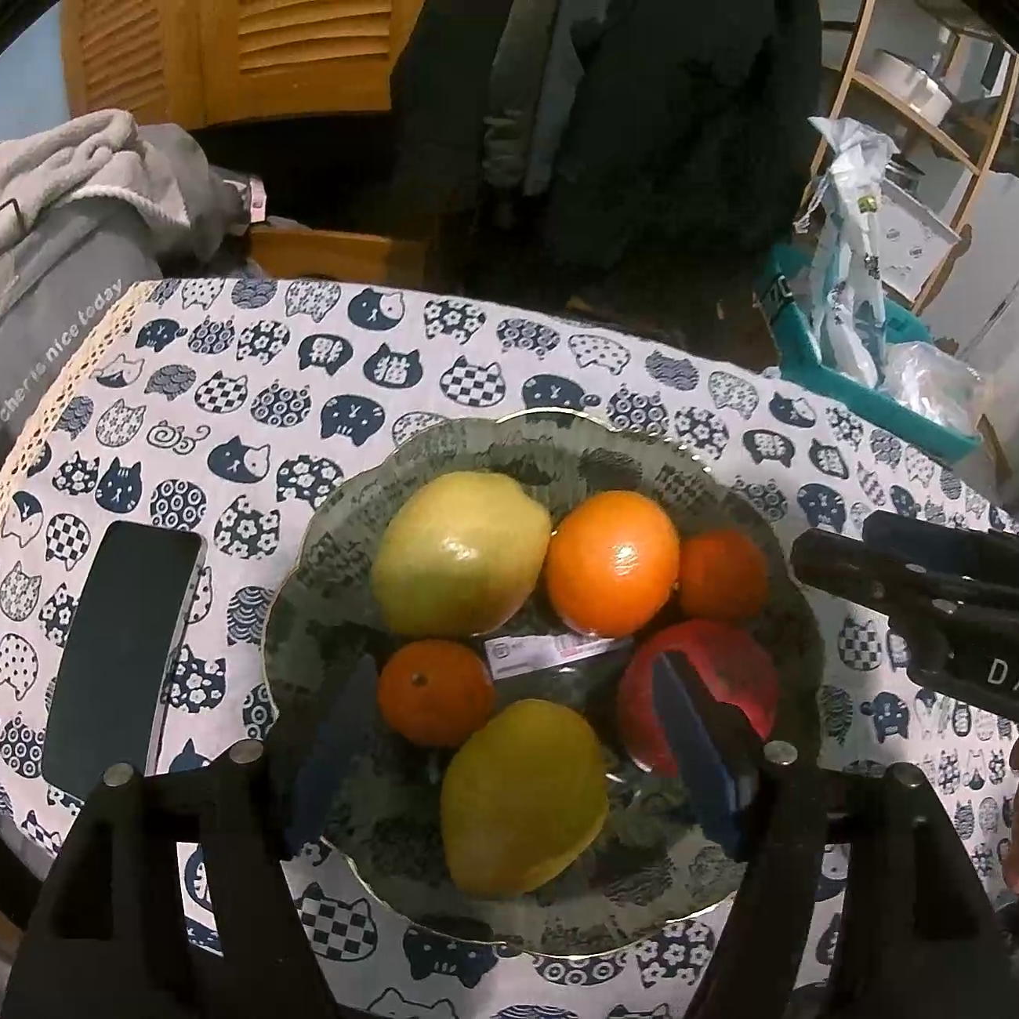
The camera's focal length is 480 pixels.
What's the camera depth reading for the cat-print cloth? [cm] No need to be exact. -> 27
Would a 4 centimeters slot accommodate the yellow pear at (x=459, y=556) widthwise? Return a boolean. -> False
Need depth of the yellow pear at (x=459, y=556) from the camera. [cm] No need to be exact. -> 19
